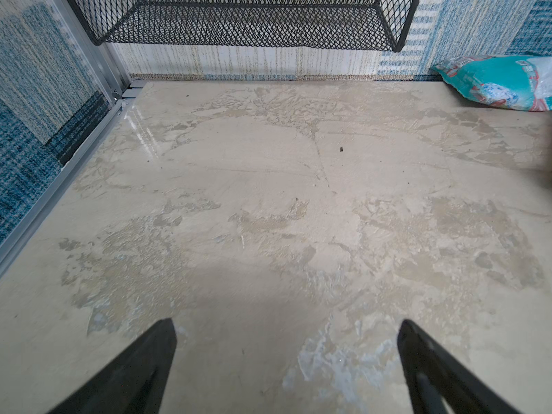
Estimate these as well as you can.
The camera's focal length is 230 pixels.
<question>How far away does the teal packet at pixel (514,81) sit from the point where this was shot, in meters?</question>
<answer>0.269 meters</answer>
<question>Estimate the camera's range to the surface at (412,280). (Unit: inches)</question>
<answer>6.7 inches</answer>
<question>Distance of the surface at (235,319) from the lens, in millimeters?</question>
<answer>162 millimeters</answer>
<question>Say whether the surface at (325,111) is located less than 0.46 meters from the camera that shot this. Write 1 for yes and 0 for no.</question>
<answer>1</answer>
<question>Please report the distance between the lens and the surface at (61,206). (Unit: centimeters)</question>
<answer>22.6 centimeters</answer>
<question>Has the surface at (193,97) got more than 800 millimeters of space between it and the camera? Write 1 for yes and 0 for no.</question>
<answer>0</answer>
